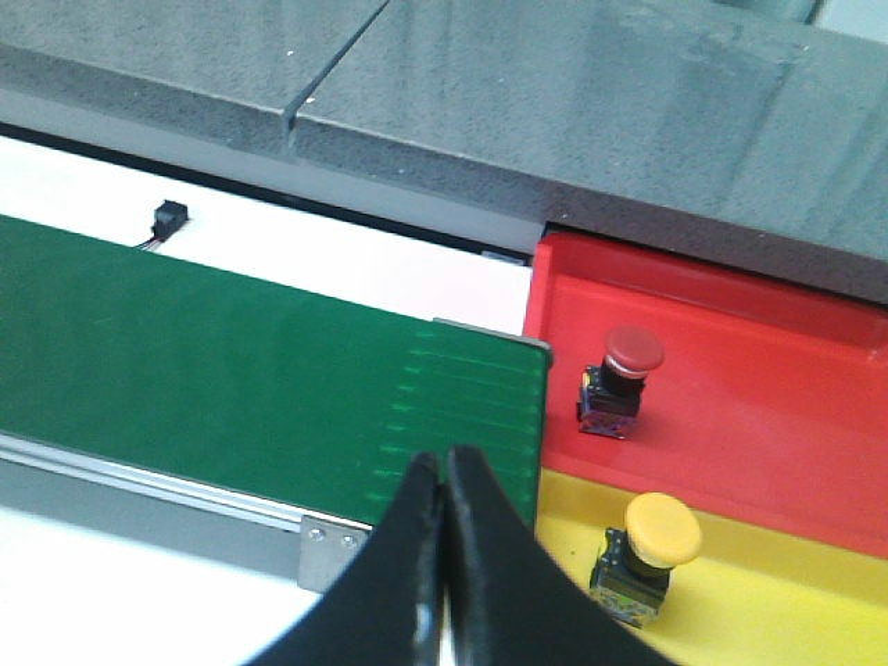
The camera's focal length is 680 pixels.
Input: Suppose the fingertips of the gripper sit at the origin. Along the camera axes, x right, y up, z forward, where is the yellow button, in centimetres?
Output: (10.6, -7.1, 22.3)
